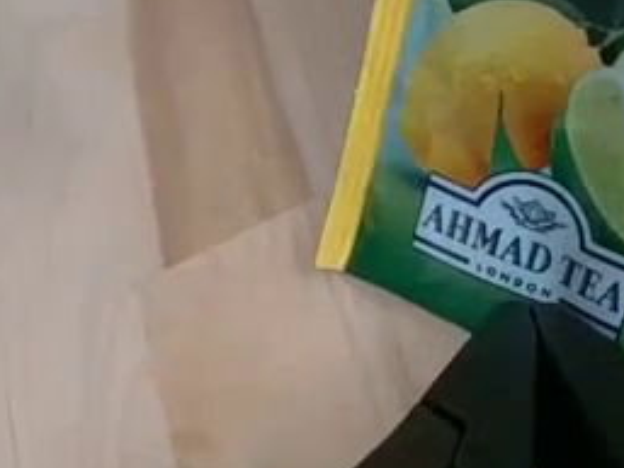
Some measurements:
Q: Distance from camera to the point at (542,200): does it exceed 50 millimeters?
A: yes
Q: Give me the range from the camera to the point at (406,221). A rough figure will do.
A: 117 millimeters
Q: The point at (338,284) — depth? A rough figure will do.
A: 128 millimeters
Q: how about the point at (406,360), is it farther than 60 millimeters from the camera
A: yes
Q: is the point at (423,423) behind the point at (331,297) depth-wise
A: no
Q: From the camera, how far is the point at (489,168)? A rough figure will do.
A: 106 millimeters
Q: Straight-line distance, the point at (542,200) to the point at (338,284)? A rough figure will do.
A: 39 millimeters
